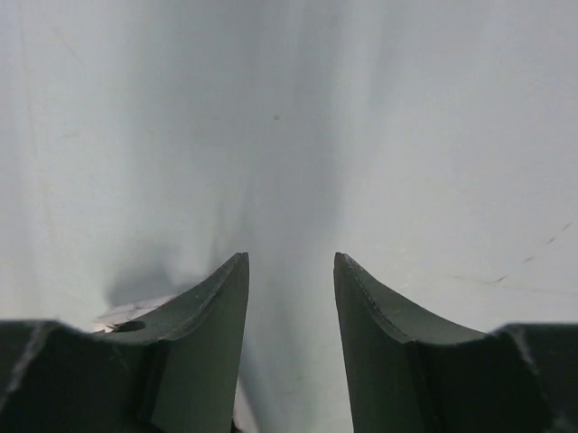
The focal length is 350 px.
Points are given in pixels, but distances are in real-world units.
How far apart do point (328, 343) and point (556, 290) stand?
141mm

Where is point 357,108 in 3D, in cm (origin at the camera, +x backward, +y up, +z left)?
(-19.4, 6.1, -3.5)

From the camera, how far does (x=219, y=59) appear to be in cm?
19.5

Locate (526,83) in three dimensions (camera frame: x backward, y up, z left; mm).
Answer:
(-181, 70, -121)

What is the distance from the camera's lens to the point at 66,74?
8.12 inches

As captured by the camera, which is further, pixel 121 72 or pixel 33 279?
pixel 33 279

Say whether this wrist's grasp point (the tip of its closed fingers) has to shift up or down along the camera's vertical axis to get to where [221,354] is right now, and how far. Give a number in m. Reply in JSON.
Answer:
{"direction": "down", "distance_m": 0.020}

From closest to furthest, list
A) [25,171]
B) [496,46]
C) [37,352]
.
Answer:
1. [37,352]
2. [496,46]
3. [25,171]

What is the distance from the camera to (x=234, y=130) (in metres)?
0.20

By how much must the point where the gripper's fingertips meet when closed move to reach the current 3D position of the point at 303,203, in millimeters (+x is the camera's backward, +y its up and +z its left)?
(-61, 26, -8)

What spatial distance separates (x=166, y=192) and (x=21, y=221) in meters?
0.11

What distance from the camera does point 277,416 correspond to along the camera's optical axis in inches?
9.87

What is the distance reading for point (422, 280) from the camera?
0.21 meters

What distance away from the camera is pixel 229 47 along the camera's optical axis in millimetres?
193

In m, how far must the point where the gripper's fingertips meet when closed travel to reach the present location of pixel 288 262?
0.07

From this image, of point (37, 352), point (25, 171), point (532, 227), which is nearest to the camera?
point (37, 352)

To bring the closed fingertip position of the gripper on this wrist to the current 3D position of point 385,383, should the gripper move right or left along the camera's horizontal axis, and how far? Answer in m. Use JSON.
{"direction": "right", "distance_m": 0.019}

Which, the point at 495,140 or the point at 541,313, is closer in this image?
the point at 495,140

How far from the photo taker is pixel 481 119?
188mm

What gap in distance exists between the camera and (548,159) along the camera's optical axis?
0.19 m

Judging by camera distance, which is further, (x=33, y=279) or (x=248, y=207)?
(x=33, y=279)

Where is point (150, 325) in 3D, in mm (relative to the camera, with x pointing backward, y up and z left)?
(-75, -23, 30)

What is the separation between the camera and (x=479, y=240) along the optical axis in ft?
0.67

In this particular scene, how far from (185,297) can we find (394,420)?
5.8 centimetres

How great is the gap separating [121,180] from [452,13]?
0.684ft

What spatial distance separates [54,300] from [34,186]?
0.271ft

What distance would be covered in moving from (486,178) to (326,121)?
3.72 inches
